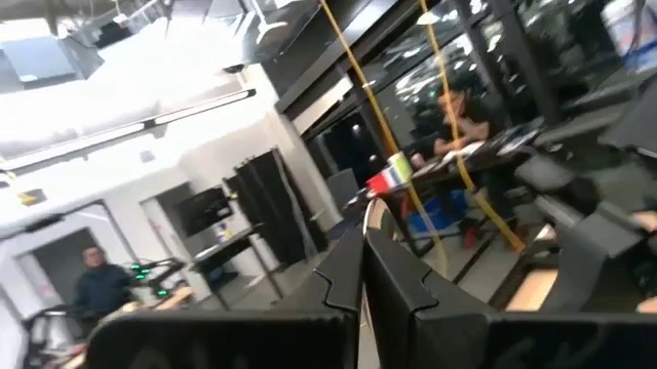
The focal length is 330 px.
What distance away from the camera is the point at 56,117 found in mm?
3087

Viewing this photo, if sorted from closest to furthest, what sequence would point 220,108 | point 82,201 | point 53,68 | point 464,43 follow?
point 53,68 → point 464,43 → point 82,201 → point 220,108

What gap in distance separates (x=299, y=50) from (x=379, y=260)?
4588mm

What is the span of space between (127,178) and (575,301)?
4587 mm

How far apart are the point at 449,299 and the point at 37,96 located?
145.96 inches

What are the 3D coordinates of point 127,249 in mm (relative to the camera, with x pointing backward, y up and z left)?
(-3727, -695, 2302)

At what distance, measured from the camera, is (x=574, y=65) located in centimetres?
266.7

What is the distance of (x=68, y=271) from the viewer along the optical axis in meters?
3.415

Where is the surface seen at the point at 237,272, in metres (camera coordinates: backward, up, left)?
(-4.530, -1.148, 1.278)

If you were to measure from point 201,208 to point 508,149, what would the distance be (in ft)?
8.902

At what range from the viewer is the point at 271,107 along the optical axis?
5033 mm

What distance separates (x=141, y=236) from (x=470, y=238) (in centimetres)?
359.0

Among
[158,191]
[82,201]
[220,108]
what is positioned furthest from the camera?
[220,108]

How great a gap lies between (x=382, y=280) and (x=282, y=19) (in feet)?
12.411

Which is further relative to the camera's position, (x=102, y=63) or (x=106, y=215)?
(x=106, y=215)

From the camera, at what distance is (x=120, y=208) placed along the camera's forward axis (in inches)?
151.38

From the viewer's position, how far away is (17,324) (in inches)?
119.21

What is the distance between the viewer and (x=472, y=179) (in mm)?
2062

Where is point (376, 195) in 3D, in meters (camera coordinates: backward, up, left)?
(-2.790, -0.058, -0.378)

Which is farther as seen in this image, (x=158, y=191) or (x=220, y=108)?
(x=220, y=108)

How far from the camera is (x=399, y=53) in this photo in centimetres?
377.1

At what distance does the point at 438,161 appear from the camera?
2.386 m

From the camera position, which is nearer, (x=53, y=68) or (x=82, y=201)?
(x=53, y=68)
